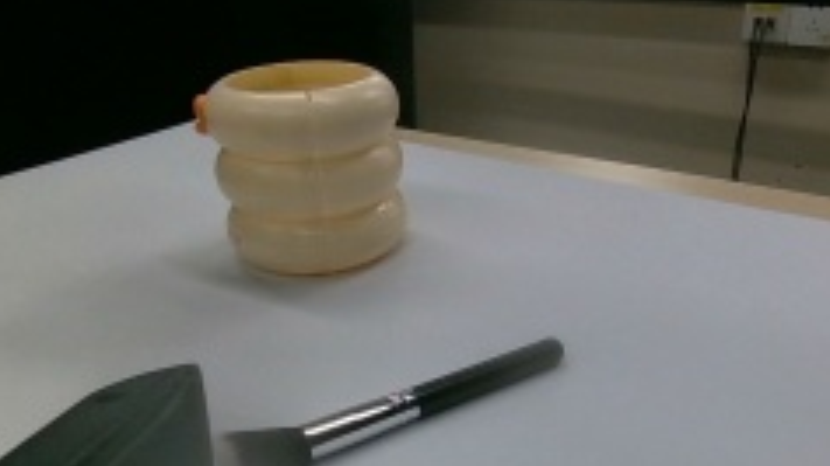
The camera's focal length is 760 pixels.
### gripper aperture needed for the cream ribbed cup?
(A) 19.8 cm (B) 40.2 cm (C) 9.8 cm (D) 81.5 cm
(C)

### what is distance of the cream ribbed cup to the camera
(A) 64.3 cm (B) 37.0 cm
(B)

